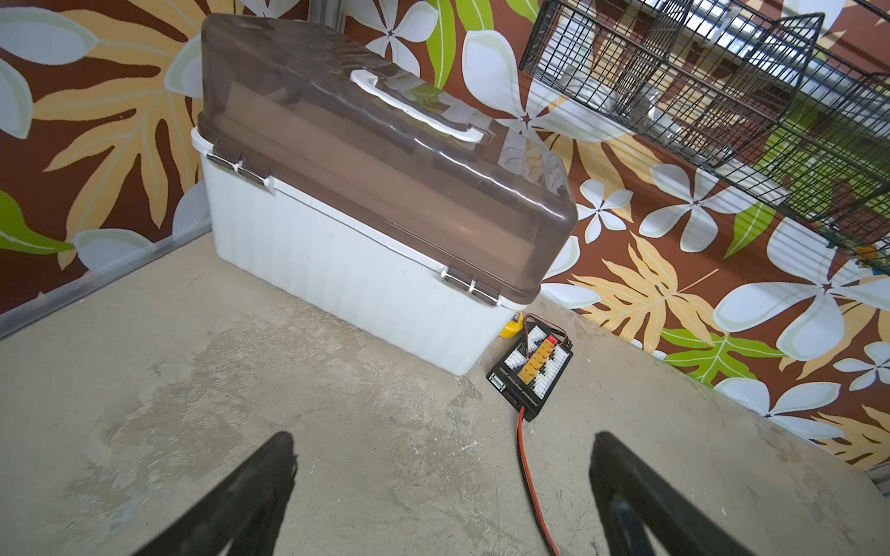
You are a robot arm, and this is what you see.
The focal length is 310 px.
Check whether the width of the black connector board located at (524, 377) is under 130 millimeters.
Yes.
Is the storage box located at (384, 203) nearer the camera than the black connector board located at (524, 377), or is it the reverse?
The storage box.
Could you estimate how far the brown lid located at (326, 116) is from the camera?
234 millimeters.
